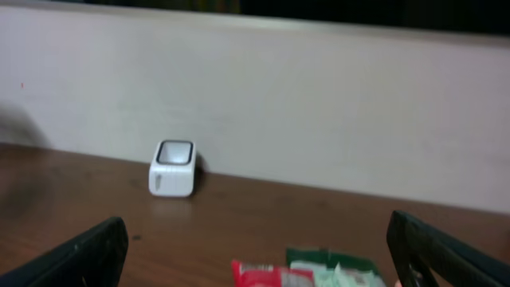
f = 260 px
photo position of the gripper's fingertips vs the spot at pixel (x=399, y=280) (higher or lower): Higher.
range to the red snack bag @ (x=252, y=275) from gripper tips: 25.3 cm.
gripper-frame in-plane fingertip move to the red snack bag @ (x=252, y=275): 0.1 cm left, 20.7 cm down.
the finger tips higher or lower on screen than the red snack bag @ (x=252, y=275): Higher.
